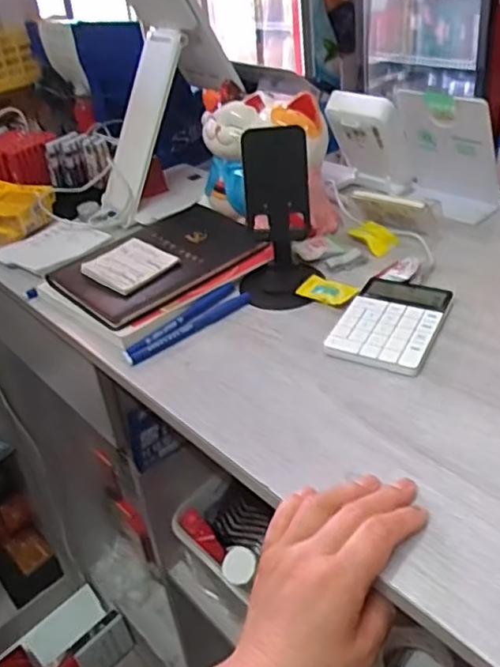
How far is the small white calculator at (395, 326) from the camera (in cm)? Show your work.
Opposite edges: (341, 314), (436, 338)
True span ≈ 9.0 cm
Span in the image = √((436 - 341)² + (338 - 314)²) = 98 px
Focal length ≈ 630 px
Depth = focal length × true span / span in the image = 630 × 9.0 / 98 = 57.9 cm
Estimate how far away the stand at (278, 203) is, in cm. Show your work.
Opposite edges: (283, 127), (279, 310)
True span ≈ 18.1 cm
Span in the image = √((283 - 279)² + (310 - 127)²) = 183 px
Depth = focal length × true span / span in the image = 630 × 18.1 / 183 = 62.3 cm
